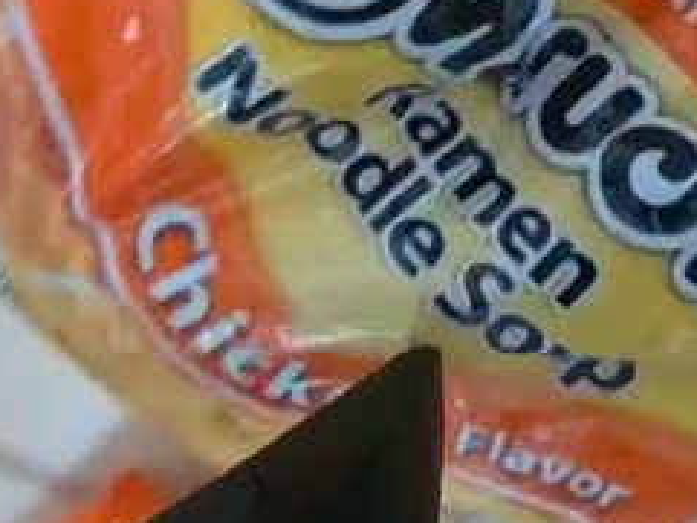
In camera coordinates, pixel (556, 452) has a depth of 11.1 centimeters.
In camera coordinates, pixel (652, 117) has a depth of 9.1 centimeters.
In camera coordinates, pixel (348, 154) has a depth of 10.1 centimeters.
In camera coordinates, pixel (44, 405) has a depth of 17.2 centimeters.
